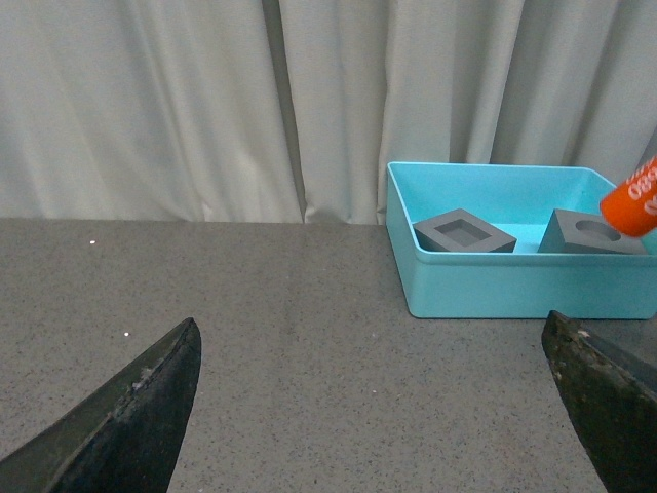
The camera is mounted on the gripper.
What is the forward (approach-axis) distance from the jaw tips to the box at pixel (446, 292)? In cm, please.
Around 29.2 centimetres

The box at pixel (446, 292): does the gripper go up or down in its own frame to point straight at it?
Down

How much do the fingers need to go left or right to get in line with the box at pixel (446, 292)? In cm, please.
12.1 centimetres right

